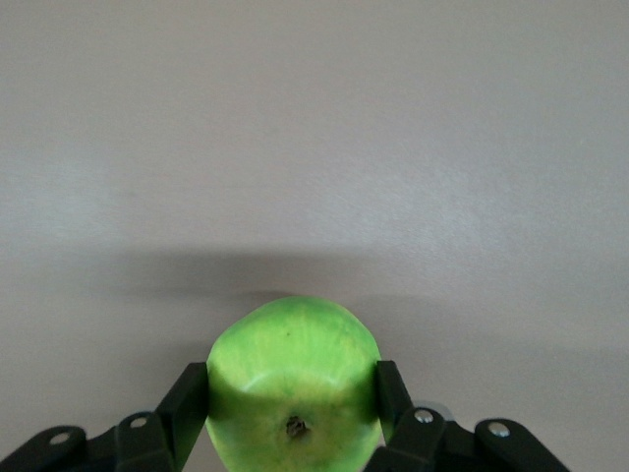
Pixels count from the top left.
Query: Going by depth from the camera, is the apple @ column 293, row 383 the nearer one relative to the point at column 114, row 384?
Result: yes
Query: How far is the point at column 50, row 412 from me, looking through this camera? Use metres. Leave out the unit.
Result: 0.251
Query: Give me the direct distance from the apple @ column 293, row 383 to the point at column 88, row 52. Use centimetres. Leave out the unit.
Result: 25.2
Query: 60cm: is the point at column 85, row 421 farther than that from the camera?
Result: no
